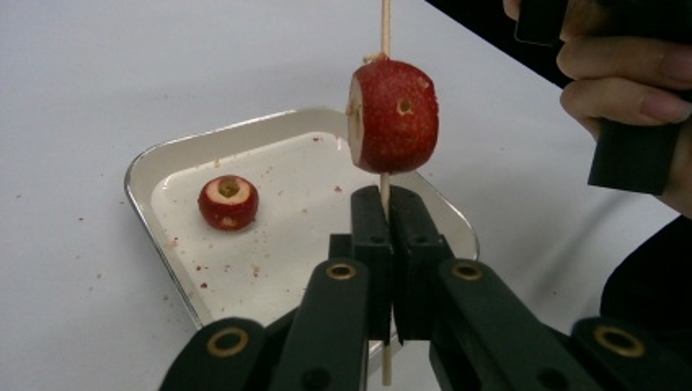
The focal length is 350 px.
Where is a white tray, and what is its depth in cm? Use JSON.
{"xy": [240, 271], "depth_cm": 16.9}
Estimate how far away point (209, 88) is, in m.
0.27
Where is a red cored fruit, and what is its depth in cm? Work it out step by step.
Position in the image: (229, 196)
Endpoints: (202, 189), (253, 215)
Size in pixels = sqrt((253 - 202)^2 + (215 - 189)^2) = 57 px
Actual size: about 2.8 cm
Distance from the camera = focal length * actual size / size in pixels = 350 * 2.8 / 57 = 17.2 cm
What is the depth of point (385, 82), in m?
0.08
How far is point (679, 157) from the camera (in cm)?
13.5
